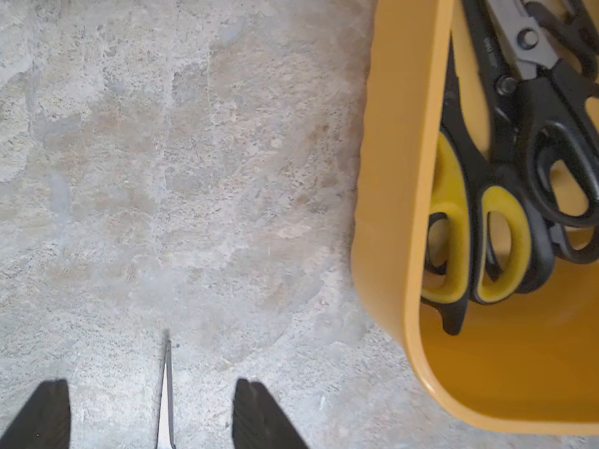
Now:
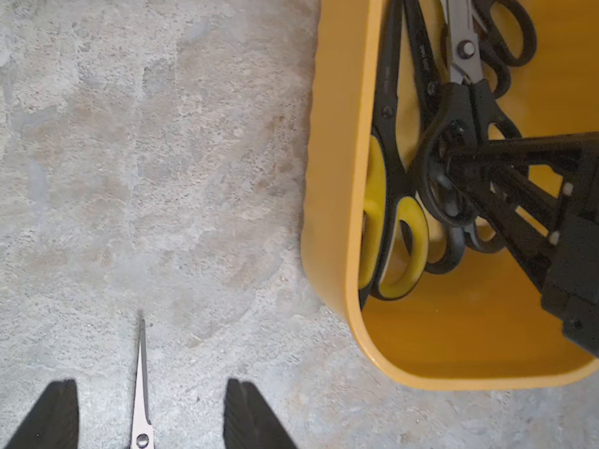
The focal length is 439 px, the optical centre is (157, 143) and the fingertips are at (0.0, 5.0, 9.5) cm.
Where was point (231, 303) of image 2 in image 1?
[265, 327]
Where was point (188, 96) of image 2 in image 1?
[222, 104]
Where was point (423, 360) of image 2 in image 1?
[485, 395]
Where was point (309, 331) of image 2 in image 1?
[351, 360]
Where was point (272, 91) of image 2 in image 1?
[315, 97]
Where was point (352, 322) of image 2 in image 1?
[409, 345]
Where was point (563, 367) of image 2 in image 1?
out of view
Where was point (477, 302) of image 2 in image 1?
[558, 328]
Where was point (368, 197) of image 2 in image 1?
[441, 200]
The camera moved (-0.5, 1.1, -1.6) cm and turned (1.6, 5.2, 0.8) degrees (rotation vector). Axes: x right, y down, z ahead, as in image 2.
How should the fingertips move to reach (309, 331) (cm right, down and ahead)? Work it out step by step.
Same point in image 1: (351, 360)
Lens distortion: small
Corrected for the turn = (351, 360) rotated by (-1.6, -5.2, -0.8) degrees = (310, 365)
Parallax in y = 365 - 331 = 34 px
Pixels from centre = 365 - 143 = 222 px
Depth = (focal length · move down - pixels from centre · move ahead) / parallax = (439 · 1.1 - 222 · (-1.6)) / 34 = (482.9 - (-355.2)) / 34 = 838.1 / 34 = 24.7 cm
Right of the camera ≈ 8.5 cm
Down from the camera ≈ 9.9 cm
Offset = (right, down, depth) - fingertips = (8.5, 9.9, 24.7) - (0.0, 5.0, 9.5) = (8.5, 4.9, 15.2) cm
If I closed now, would that point be between the fingertips? no
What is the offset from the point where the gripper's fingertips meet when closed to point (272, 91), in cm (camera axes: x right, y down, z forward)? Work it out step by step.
Same point in image 1: (315, 97)
Lens distortion: small
Corrected for the turn = (315, 97) rotated by (-1.6, -5.2, -0.8) degrees = (270, 109)
Parallax in y = 109 - 91 = 18 px
Pixels from centre = 109 - 143 = -34 px
Depth = (focal length · move down - pixels from centre · move ahead) / parallax = (439 · 1.1 - (-34) · (-1.6)) / 18 = (482.9 - 54.4) / 18 = 428.5 / 18 = 23.8 cm
Right of the camera = (x - centre x) · depth / focal length = (272 - 157) · 23.8 / 439 = 6.2 cm
Down from the camera = (y - centre y) · depth / focal length = (91 - 143) · 23.8 / 439 = -2.8 cm
Offset = (right, down, depth) - fingertips = (6.2, -2.8, 23.8) - (0.0, 5.0, 9.5) = (6.2, -7.8, 14.3) cm
If I closed now, would that point be between the fingertips? no
